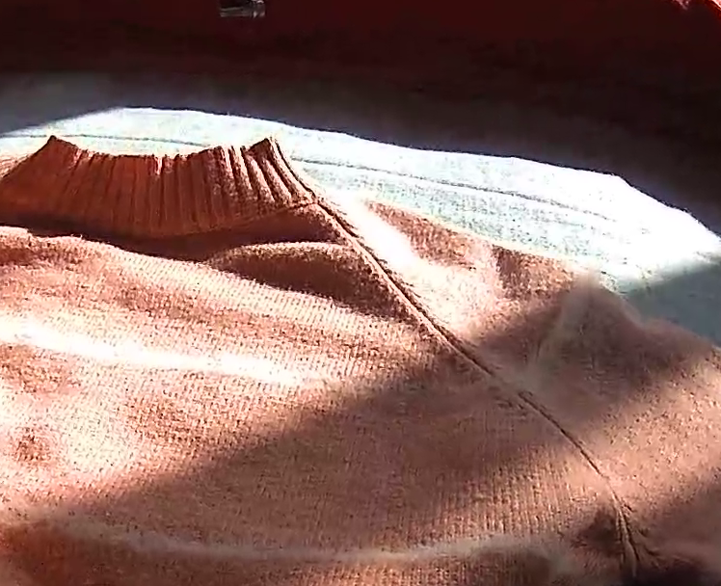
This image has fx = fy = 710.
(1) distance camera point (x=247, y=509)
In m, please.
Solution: 0.221 m
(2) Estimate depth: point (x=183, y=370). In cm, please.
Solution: 27.3 cm
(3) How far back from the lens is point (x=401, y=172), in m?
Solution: 0.449 m
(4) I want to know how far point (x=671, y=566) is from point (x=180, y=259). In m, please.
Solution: 0.251 m
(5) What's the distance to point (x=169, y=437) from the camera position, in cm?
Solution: 24.6 cm
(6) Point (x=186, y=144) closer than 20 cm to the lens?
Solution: nope
